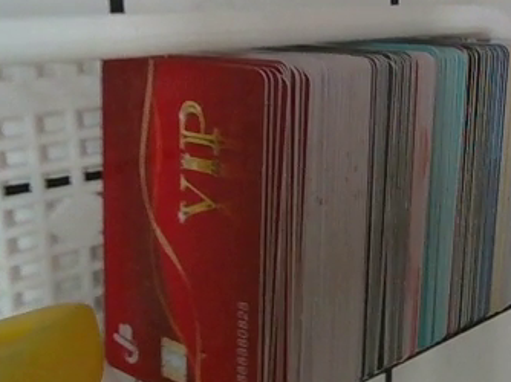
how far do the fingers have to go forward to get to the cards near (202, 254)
4 cm

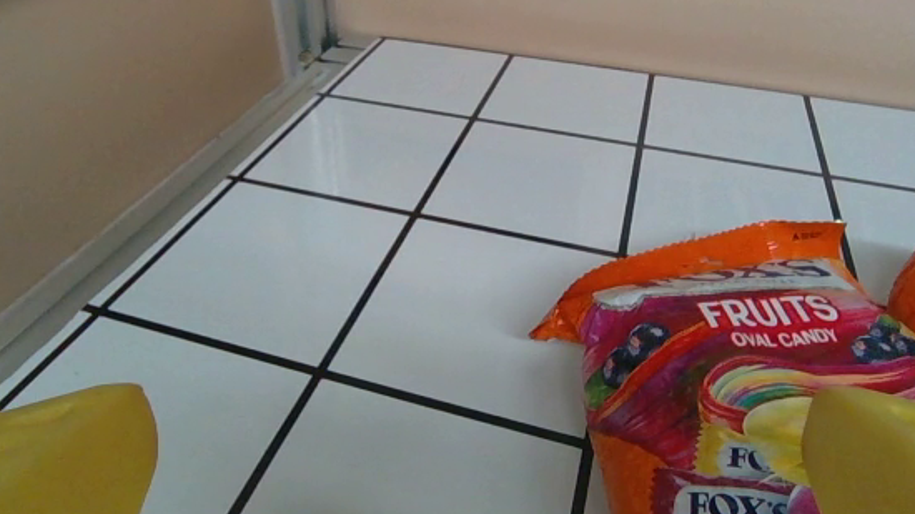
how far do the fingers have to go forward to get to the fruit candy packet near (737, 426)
6 cm

